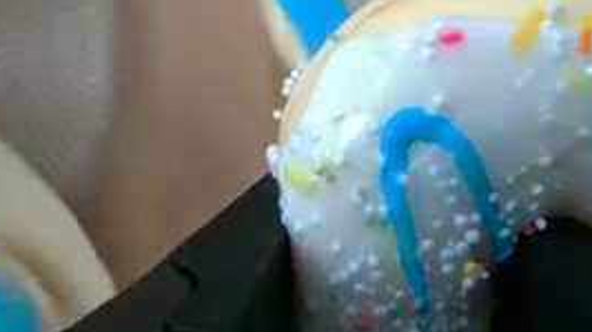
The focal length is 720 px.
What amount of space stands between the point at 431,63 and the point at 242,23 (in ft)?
0.542

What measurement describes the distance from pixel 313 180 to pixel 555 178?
2.7 centimetres

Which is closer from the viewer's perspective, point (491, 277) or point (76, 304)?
point (491, 277)

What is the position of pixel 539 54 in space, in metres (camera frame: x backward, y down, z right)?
(-0.073, -0.012, 0.026)

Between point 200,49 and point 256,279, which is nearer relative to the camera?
point 256,279

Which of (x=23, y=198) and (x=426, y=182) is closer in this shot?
(x=426, y=182)

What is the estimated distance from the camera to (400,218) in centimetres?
7.7

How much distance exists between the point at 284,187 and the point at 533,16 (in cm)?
3.3

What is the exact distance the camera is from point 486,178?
0.077 meters

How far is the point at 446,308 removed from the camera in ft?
0.268

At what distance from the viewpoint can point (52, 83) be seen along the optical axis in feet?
0.755

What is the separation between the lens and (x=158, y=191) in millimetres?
240

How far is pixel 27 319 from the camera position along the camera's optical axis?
221mm

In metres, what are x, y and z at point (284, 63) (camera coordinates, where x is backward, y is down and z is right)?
(-0.236, -0.034, -0.003)

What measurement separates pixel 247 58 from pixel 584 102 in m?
0.170

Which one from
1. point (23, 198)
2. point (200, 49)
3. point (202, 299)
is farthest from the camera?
point (200, 49)

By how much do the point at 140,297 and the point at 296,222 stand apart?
0.066 ft

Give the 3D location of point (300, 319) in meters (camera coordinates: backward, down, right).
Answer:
(-0.086, 0.018, 0.001)

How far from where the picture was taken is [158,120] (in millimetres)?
237

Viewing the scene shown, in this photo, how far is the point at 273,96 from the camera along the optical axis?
238 millimetres

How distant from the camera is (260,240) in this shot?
0.265ft

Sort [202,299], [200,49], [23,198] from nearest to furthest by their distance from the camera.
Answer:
[202,299] < [23,198] < [200,49]

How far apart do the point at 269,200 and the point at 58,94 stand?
15.9 centimetres
